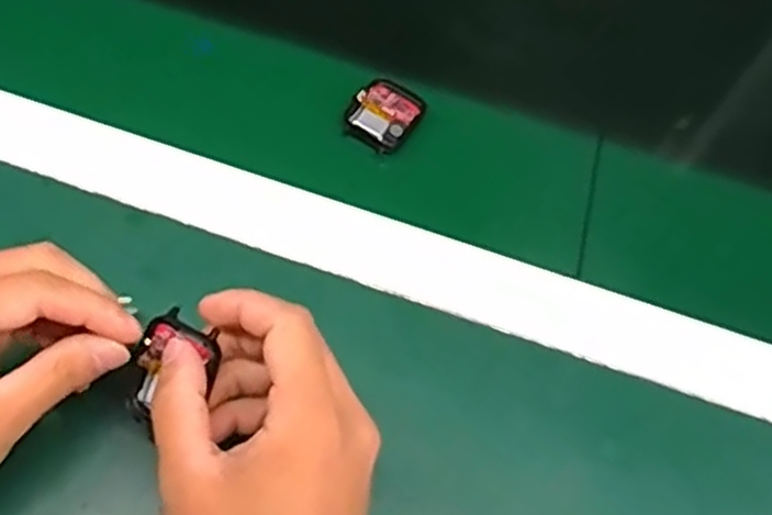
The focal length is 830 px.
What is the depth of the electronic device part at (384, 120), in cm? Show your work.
Edge pixels: (410, 91), (369, 146)
True size ≈ 4.0 cm
Size in the image = sqrt((410 - 369)^2 + (146 - 91)^2) = 69 px
Distance from the camera = focal length * true size / size in the image = 830 * 4.0 / 69 = 48.1 cm
